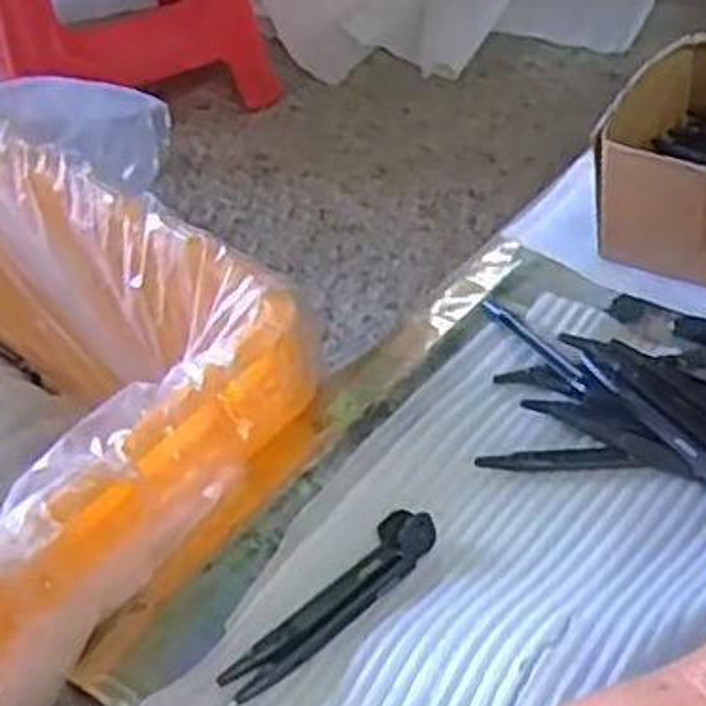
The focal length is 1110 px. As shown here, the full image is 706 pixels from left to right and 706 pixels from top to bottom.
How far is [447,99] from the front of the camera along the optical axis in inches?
60.10

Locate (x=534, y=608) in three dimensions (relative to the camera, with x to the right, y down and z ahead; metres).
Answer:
(0.067, 0.094, 0.404)

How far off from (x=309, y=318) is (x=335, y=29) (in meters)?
0.55

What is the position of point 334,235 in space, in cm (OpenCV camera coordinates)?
(-2.2, -14.4, 136.5)

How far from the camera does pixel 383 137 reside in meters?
1.49

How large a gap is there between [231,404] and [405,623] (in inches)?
4.79

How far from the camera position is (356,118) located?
1.51 m

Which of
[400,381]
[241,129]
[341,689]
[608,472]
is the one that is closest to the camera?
[341,689]

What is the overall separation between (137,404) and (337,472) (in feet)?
0.28

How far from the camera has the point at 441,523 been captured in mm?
439

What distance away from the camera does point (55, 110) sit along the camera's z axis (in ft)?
2.34

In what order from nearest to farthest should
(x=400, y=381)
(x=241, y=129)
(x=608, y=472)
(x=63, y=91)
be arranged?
(x=608, y=472) → (x=400, y=381) → (x=63, y=91) → (x=241, y=129)

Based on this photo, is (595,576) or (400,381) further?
(400,381)

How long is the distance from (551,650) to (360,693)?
6.9cm

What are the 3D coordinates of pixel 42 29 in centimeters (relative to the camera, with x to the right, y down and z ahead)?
(-35.9, -37.8, 133.2)

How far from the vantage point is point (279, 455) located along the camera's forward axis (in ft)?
1.63

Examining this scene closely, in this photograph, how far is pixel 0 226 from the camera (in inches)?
24.08

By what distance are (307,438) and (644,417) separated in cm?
14.6

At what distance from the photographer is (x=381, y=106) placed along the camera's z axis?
4.957 feet

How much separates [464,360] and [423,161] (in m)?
1.00

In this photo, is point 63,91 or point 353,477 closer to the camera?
point 353,477

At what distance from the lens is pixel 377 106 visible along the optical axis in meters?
1.51
